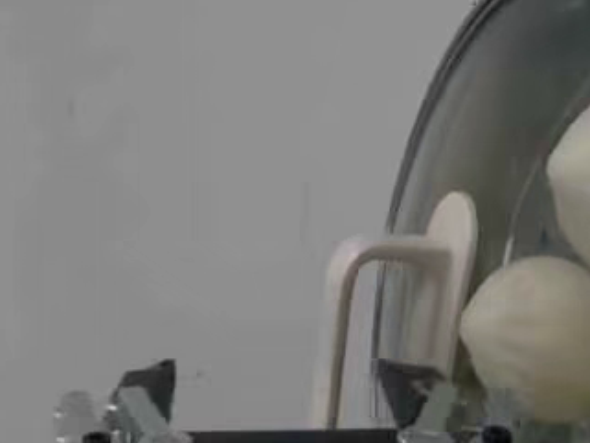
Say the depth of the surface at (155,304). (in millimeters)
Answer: 534mm.
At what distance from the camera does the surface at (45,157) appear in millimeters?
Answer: 516mm.
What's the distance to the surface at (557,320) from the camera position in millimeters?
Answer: 269mm.
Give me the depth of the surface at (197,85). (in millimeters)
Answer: 534mm.
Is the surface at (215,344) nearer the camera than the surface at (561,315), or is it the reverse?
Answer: The surface at (561,315).
